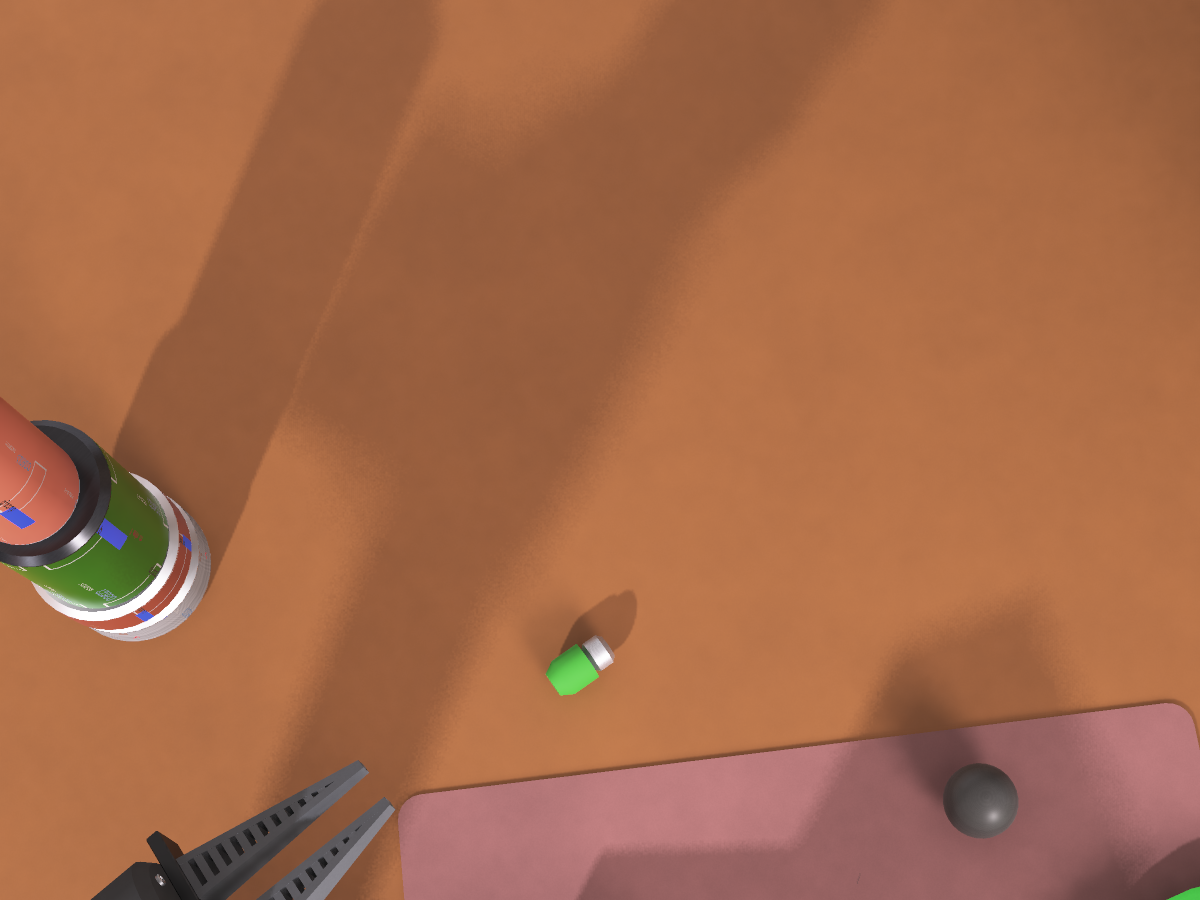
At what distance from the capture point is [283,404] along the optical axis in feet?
3.457

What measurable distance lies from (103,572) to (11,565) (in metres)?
0.053

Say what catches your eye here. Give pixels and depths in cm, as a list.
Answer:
- can (97, 532): 85.5 cm

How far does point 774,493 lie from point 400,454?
0.724 feet

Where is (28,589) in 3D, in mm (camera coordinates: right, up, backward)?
(-333, -81, -1028)

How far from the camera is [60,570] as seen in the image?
0.863m

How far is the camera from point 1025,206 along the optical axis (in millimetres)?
1069

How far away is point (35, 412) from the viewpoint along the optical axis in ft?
3.474

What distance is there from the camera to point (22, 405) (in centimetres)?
106.1

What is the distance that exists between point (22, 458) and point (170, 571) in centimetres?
19.3

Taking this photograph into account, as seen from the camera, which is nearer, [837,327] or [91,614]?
[91,614]

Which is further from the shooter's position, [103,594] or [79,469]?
[103,594]

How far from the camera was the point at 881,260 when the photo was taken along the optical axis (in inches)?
41.86

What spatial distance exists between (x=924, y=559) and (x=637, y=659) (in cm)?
17.4

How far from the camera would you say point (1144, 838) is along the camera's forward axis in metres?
0.959

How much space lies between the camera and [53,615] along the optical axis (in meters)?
1.023

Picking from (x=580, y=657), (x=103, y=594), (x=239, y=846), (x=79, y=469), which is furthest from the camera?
(x=580, y=657)

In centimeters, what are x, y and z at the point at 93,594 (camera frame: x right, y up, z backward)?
(-26.3, -7.5, -91.6)
